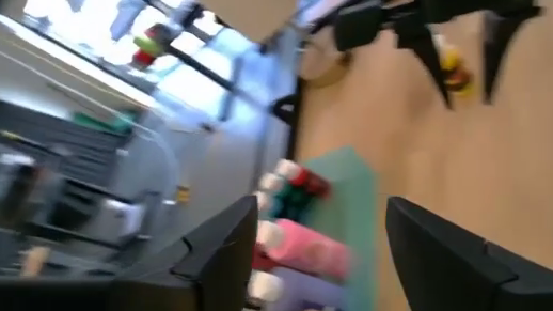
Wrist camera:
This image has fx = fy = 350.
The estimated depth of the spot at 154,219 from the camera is 3266 mm.
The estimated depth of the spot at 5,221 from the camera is 3064 mm.
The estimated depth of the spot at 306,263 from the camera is 422 mm.
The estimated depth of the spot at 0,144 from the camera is 2772 mm.
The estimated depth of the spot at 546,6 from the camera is 433 mm.
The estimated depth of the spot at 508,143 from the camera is 397 mm.
